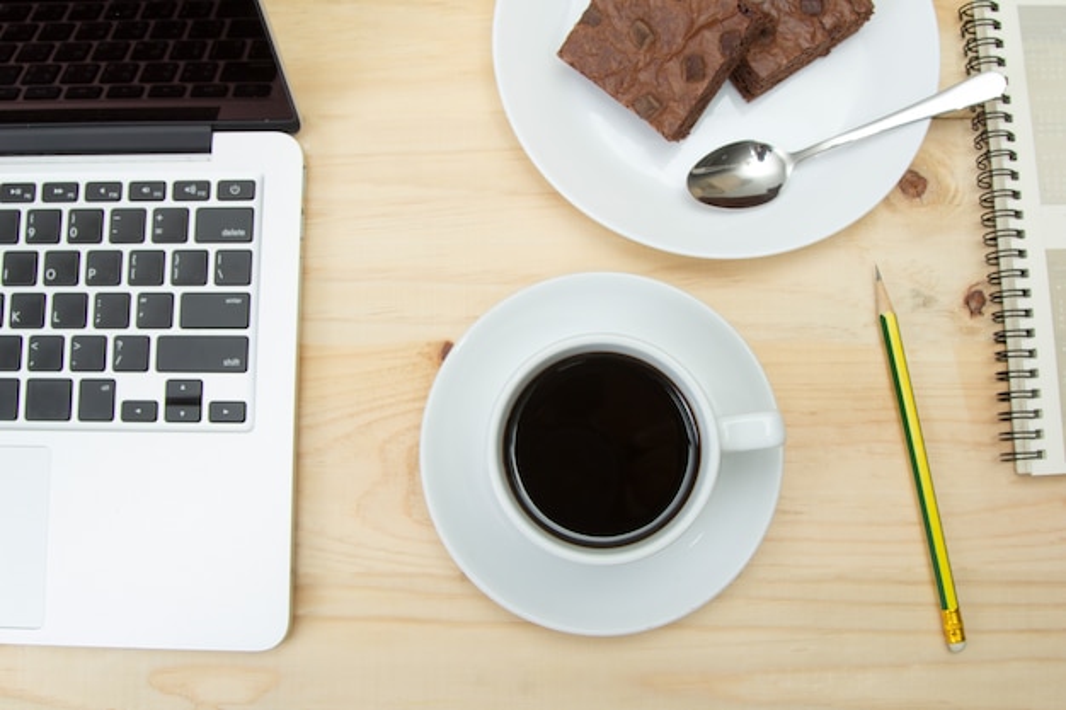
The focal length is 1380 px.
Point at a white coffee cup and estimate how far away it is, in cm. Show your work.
Pixel: (603, 453)
Edge pixels: (491, 460), (784, 429)
Size in pixels = sqrt((784 - 491)**2 + (460 - 429)**2) = 295 px
Real size ~ 12.4 cm
Depth = focal length * real size / size in pixels = 1380 * 12.4 / 295 = 58.0 cm
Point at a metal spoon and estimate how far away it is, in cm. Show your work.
Pixel: (773, 164)
Edge pixels: (692, 191), (1005, 79)
Size in pixels = sqrt((1005 - 692)**2 + (191 - 79)**2) = 332 px
Real size ~ 14.7 cm
Depth = focal length * real size / size in pixels = 1380 * 14.7 / 332 = 61.1 cm
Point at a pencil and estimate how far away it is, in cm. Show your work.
Pixel: (920, 474)
Edge pixels: (879, 269), (957, 651)
Size in pixels = sqrt((957 - 879)**2 + (651 - 269)**2) = 390 px
Real size ~ 17.1 cm
Depth = focal length * real size / size in pixels = 1380 * 17.1 / 390 = 60.5 cm
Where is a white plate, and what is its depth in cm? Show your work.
Pixel: (540, 567)
Edge pixels: (557, 278), (625, 632)
Size in pixels = sqrt((625 - 557)**2 + (632 - 278)**2) = 360 px
Real size ~ 15.3 cm
Depth = focal length * real size / size in pixels = 1380 * 15.3 / 360 = 58.6 cm
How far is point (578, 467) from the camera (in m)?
0.587
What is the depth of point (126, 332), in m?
0.596
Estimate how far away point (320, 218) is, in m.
0.627
